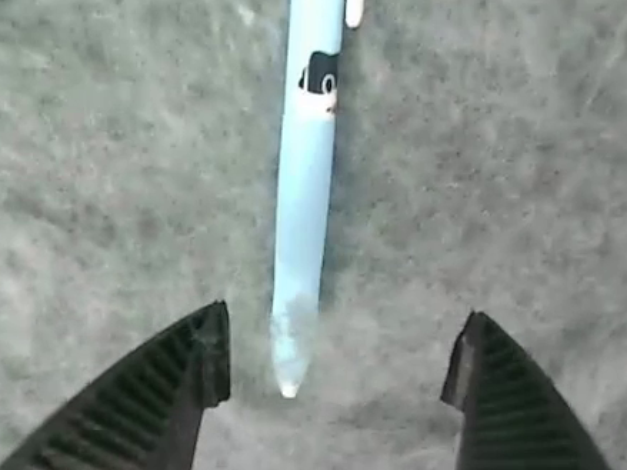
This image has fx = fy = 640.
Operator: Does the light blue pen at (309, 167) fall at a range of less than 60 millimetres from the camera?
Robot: nope
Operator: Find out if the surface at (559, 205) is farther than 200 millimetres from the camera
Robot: nope
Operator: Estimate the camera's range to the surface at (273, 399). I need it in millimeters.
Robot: 165 millimetres
